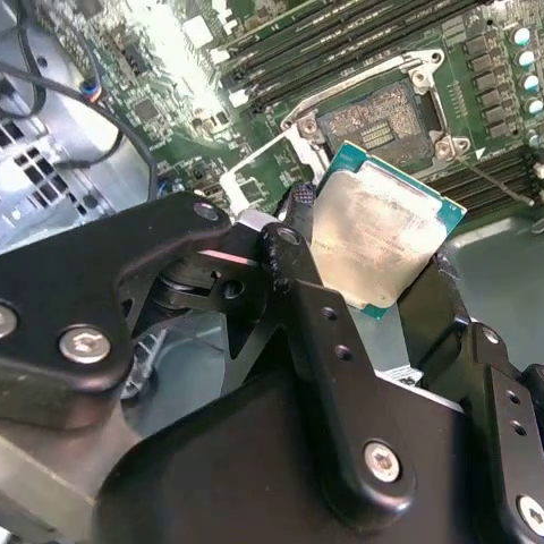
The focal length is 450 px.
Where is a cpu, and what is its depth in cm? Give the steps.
Pixel: (385, 237)
Endpoints: (314, 201), (425, 266)
Span in the image = √((425 − 314)² + (266 − 201)²) = 129 px
Real span ≈ 4.3 cm
Depth = focal length × real span / span in the image = 450 × 4.3 / 129 = 15.0 cm
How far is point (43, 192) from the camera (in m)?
0.285
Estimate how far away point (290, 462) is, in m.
0.063
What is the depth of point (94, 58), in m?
0.253
